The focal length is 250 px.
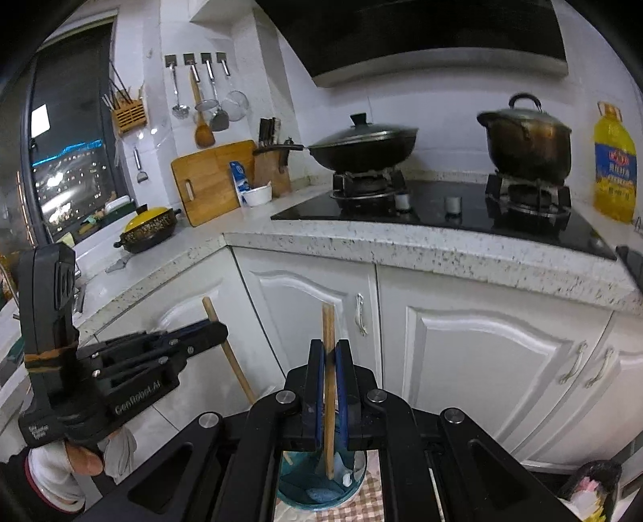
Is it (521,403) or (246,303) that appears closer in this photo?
(521,403)

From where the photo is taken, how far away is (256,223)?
24.67 inches

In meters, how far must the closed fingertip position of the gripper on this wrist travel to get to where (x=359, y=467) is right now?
0.162

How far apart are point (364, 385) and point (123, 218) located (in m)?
1.177

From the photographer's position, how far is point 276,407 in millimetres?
73

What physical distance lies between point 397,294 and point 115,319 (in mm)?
632

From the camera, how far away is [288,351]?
2.718 ft

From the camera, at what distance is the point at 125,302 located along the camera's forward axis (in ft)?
1.446

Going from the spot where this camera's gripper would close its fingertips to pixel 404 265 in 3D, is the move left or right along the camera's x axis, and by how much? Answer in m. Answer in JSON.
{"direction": "right", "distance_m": 0.120}

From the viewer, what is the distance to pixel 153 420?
532 mm

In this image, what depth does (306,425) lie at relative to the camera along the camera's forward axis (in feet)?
0.227

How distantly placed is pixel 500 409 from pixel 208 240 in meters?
0.836

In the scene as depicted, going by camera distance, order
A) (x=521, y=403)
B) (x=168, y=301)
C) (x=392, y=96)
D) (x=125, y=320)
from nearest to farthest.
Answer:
(x=521, y=403) < (x=125, y=320) < (x=168, y=301) < (x=392, y=96)

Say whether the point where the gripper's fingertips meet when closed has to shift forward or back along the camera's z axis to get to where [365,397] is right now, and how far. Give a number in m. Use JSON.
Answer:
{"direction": "back", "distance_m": 0.050}

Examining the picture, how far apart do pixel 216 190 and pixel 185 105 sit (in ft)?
1.313

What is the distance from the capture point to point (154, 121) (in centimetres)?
69.9

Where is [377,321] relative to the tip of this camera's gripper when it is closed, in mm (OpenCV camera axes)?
(108, 38, 368)

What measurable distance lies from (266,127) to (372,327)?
814mm

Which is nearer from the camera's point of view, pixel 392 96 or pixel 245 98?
pixel 392 96

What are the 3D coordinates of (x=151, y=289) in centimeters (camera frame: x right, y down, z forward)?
(-41.9, 1.1, 49.4)

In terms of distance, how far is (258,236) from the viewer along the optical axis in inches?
21.38

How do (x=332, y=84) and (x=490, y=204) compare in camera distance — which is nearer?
(x=490, y=204)

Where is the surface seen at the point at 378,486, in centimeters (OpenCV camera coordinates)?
(8.0, 29.5, 26.6)

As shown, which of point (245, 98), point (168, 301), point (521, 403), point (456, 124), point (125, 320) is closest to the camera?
point (521, 403)

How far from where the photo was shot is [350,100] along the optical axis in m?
0.765

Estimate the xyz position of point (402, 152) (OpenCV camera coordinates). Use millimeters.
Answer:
(207, -349, 562)

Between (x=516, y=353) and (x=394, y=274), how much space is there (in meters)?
0.270
